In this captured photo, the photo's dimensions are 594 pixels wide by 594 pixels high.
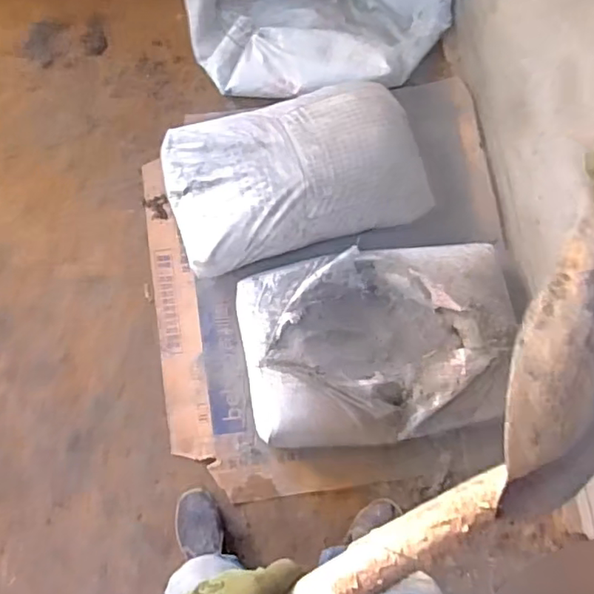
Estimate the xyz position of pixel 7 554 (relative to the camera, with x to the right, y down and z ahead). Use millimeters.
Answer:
(-708, 626, 1341)

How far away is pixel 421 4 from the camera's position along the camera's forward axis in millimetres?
1691

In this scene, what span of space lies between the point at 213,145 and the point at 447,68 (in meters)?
0.747

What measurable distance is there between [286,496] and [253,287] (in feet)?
1.715

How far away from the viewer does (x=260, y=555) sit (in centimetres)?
138.5

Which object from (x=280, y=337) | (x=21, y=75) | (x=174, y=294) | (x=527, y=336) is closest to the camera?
(x=527, y=336)

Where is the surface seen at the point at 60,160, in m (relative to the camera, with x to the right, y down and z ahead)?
(-0.670, -0.385, 1.539)

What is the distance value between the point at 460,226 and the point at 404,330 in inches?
13.95

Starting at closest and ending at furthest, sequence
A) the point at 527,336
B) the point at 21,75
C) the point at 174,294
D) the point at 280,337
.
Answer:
1. the point at 527,336
2. the point at 280,337
3. the point at 174,294
4. the point at 21,75

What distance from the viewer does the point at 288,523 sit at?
141.3 centimetres

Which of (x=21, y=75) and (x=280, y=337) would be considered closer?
(x=280, y=337)

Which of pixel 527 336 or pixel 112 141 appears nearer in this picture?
pixel 527 336

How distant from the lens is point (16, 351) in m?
1.383

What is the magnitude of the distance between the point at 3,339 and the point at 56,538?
509mm

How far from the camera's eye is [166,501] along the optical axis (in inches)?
54.07

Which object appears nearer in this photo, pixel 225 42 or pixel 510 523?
pixel 510 523

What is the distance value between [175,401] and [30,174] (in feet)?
2.477

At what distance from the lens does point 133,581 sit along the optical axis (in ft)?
4.408

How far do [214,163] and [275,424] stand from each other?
644mm

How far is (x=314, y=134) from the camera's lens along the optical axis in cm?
139.1

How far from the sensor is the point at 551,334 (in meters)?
0.437

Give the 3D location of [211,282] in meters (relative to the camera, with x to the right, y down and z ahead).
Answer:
(-0.229, -0.039, 1.468)

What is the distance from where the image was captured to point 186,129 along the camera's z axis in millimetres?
1401
